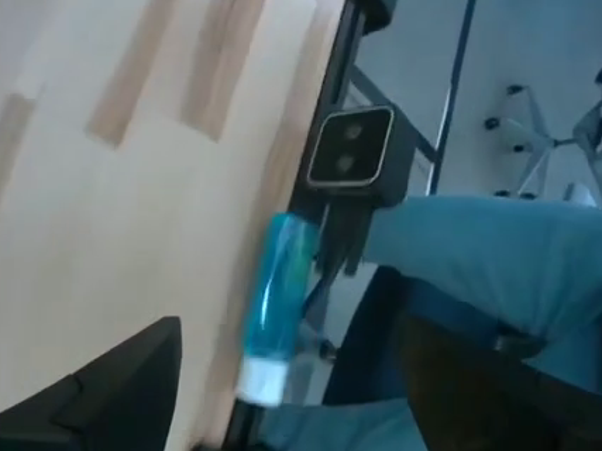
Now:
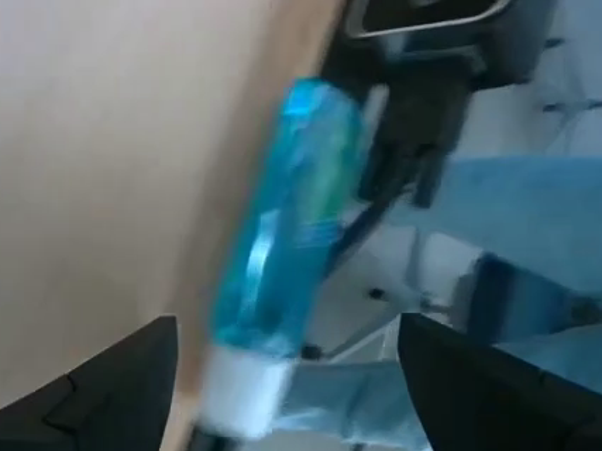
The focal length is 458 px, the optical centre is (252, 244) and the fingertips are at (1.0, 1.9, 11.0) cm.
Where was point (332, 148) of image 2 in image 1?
[298, 248]
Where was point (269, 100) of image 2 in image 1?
[267, 216]
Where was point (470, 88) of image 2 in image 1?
[371, 209]
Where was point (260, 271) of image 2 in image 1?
[263, 315]
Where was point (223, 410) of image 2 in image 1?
[251, 390]
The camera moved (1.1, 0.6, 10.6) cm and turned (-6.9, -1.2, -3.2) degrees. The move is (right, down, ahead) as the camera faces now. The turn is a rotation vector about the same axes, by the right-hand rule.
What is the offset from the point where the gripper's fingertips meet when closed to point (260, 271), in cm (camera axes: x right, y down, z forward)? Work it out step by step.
In image 1: (263, 315)
Lens distortion: too large to triangulate
Estimated depth ≈ 11.4 cm
Right of the camera = (x − centre x) × depth ÷ focal length = (260 − 252) × 11.4 ÷ 458 = 0.2 cm
Down from the camera = (y − centre y) × depth ÷ focal length = (271 − 244) × 11.4 ÷ 458 = 0.7 cm
Offset = (right, down, depth) − fingertips = (0.2, 0.7, 11.4) − (1.0, 1.9, 11.0) = (-0.8, -1.2, 0.4) cm
Between the fingers? maybe
